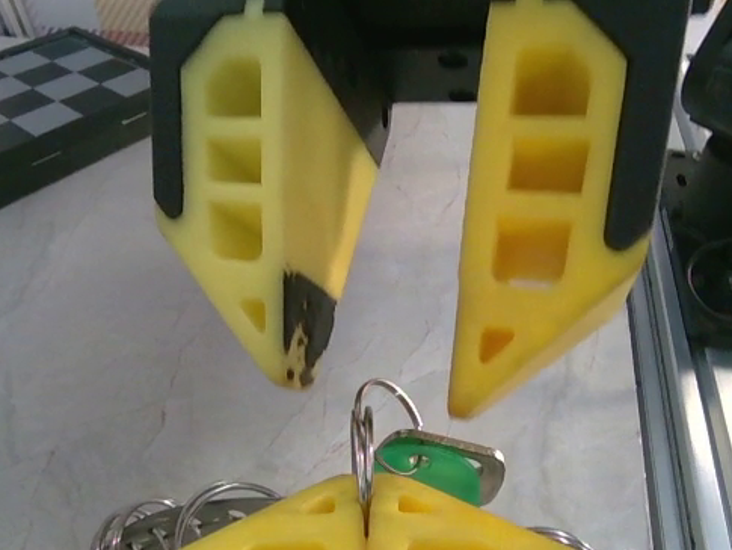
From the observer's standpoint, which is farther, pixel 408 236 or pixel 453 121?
pixel 453 121

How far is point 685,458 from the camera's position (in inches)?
10.87

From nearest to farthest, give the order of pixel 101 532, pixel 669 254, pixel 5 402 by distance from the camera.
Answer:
pixel 101 532 → pixel 5 402 → pixel 669 254

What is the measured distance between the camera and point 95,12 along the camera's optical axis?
2.418 ft

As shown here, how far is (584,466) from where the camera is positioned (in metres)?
0.275

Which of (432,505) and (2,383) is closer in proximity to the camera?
(432,505)

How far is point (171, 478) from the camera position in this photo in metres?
0.275

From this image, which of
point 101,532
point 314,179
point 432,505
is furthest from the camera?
point 101,532

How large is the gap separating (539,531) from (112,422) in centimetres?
21.2

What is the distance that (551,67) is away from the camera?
0.282 ft

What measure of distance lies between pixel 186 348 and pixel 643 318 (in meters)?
0.264

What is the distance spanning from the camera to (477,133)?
0.287ft

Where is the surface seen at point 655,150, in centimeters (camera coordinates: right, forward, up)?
(3.9, 7.9, 1.7)

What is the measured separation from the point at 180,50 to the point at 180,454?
23.0 centimetres

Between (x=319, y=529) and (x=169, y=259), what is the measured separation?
1.133ft

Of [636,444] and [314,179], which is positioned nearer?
[314,179]

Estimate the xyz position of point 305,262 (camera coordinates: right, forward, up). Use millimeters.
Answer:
(-11, 106, 2)

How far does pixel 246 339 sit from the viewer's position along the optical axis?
10.1 centimetres

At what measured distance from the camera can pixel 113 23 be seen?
74.1 cm

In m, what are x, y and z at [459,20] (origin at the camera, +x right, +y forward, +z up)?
(0.019, 0.120, 0.051)

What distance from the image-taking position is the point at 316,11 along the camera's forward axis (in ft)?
0.348

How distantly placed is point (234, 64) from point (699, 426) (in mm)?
288

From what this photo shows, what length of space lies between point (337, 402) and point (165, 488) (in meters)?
0.091
